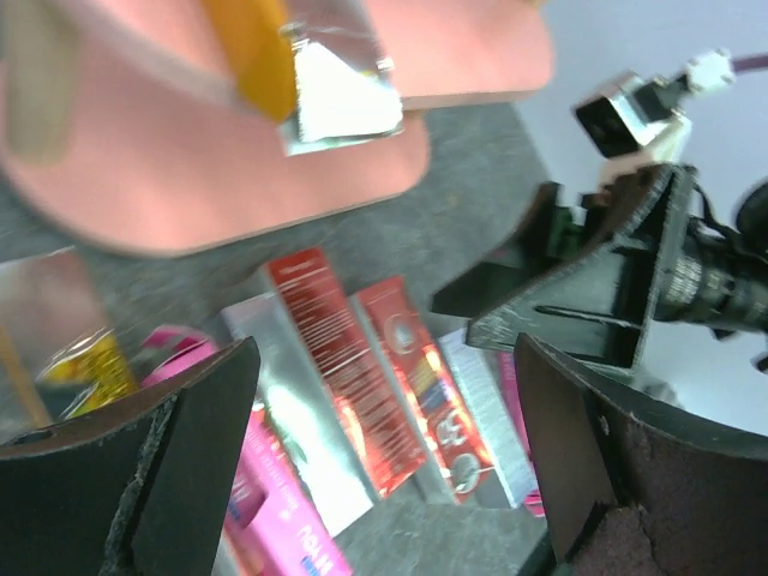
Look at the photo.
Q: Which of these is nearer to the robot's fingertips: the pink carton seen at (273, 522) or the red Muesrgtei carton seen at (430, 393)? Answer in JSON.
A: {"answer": "pink carton"}
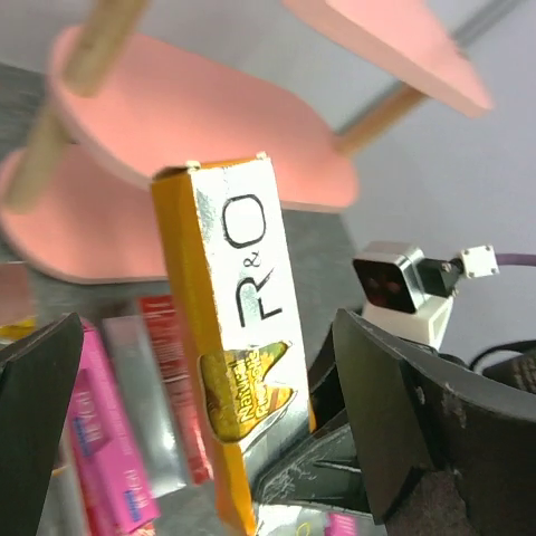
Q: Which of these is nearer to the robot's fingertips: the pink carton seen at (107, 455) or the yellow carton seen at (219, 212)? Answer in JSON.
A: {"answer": "yellow carton"}
